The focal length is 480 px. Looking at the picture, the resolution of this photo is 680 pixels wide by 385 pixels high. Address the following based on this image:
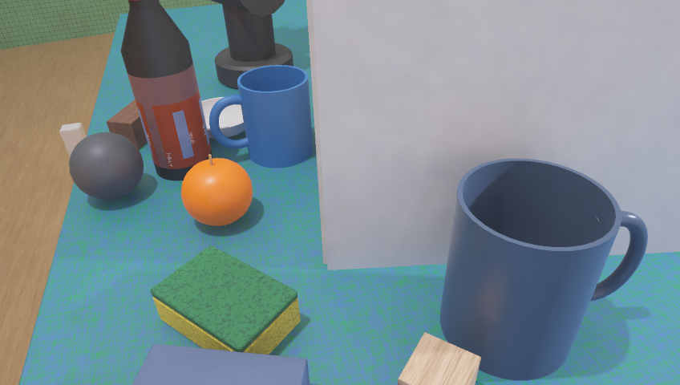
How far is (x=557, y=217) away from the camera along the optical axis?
33.0cm

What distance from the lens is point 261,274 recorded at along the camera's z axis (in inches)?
13.94

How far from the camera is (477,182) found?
0.32 m

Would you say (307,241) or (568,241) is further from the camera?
(307,241)

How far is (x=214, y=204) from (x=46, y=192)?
1.68m

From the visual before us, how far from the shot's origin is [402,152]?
0.34 meters

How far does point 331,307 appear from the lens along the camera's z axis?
369 mm

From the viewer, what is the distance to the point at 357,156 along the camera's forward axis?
0.34 m

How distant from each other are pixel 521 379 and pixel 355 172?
17.5 cm

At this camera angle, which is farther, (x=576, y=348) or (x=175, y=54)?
(x=175, y=54)

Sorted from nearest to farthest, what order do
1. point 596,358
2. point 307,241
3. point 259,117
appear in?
point 596,358 < point 307,241 < point 259,117

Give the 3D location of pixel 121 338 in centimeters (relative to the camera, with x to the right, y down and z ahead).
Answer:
(-15.8, 10.6, 35.0)

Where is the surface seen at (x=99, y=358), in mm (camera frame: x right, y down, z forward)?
(-168, 115, 337)

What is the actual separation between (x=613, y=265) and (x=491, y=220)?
13.1 centimetres

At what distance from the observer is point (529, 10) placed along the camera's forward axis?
286 millimetres

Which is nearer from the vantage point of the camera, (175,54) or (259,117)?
(175,54)

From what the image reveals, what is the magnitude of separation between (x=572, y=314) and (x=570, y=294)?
2.0cm

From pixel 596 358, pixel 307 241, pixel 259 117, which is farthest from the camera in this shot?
pixel 259 117

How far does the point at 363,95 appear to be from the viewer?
1.024 feet

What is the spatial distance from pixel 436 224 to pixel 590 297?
0.401 feet

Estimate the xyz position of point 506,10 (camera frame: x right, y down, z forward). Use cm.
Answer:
(9.8, -10.7, 28.5)

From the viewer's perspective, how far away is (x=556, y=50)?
0.30 metres

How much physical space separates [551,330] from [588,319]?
3.48 inches
